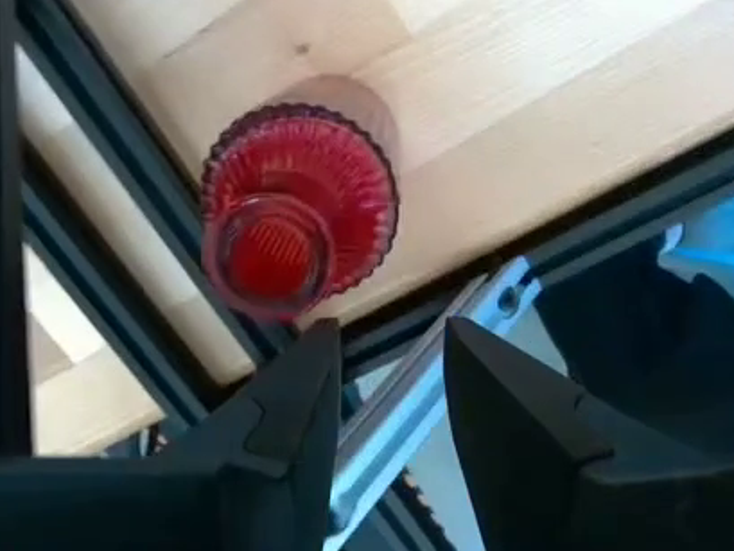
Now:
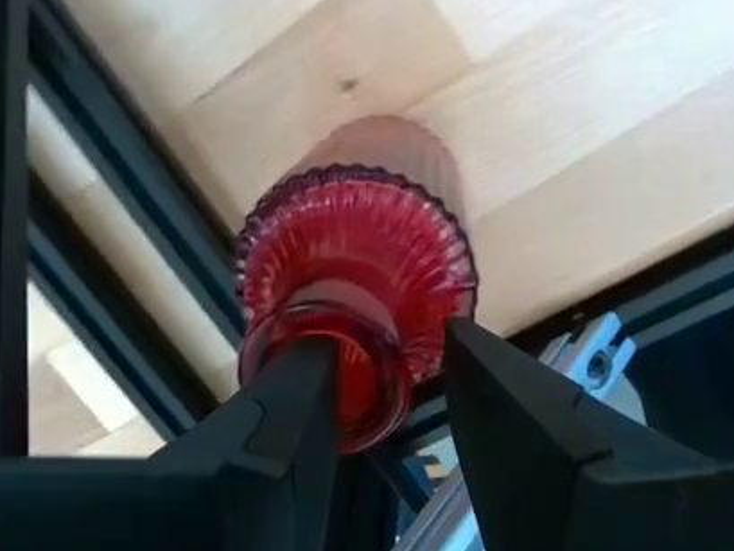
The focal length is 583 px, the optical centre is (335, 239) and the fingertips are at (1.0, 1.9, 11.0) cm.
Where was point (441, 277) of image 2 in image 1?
[372, 201]
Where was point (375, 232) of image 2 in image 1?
[318, 158]
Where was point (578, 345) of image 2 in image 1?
[491, 283]
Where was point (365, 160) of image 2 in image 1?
[310, 101]
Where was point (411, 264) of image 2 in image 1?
[348, 188]
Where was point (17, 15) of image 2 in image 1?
out of view
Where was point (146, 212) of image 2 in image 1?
[119, 158]
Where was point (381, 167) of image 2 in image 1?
[323, 107]
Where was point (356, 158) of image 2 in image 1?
[303, 100]
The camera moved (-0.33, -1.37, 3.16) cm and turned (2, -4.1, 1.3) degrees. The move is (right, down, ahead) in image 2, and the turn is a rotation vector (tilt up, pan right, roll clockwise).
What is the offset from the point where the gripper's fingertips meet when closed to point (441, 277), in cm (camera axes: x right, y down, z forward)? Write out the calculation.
Same point in image 1: (372, 201)
Lens distortion: small
With the camera's turn undone = (372, 201) rotated by (-2, 4.1, -1.3) degrees = (413, 220)
Shift in y = 220 − 277 = -57 px
Pixels from centre = 220 − 239 = -19 px
Depth = (focal length × move down − pixels from centre × move ahead) / shift = (583 × (-1.37) − (-19) × 3.16) / (-57) = (-798.71 − (-60.04)) / (-57) = -738.67 / (-57) = 13.0 cm
Right of the camera = (x − centre x) × depth / focal length = (441 − 335) × 13.0 / 583 = 2.4 cm
Down from the camera = (y − centre y) × depth / focal length = (277 − 239) × 13.0 / 583 = 0.8 cm
Offset = (right, down, depth) − fingertips = (2.4, 0.8, 13.0) − (1.0, 1.9, 11.0) = (1.4, -1.1, 2.0) cm
Would the fingertips close on that exact spot? no
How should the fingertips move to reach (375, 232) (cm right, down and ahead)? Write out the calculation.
Same point in image 1: (318, 158)
Lens distortion: small
With the camera's turn undone = (318, 158) rotated by (-2, 4.1, -1.3) degrees = (358, 179)
Shift in y = 179 − 232 = -53 px
Pixels from centre = 179 − 239 = -60 px
Depth = (focal length × move down − pixels from centre × move ahead) / shift = (583 × (-1.37) − (-60) × 3.16) / (-53) = (-798.71 − (-189.6)) / (-53) = -609.11 / (-53) = 11.5 cm
Right of the camera = (x − centre x) × depth / focal length = (375 − 335) × 11.5 / 583 = 0.8 cm
Down from the camera = (y − centre y) × depth / focal length = (232 − 239) × 11.5 / 583 = -0.1 cm
Offset = (right, down, depth) − fingertips = (0.8, -0.1, 11.5) − (1.0, 1.9, 11.0) = (-0.2, -2.0, 0.5) cm
Would the fingertips close on that exact spot? maybe
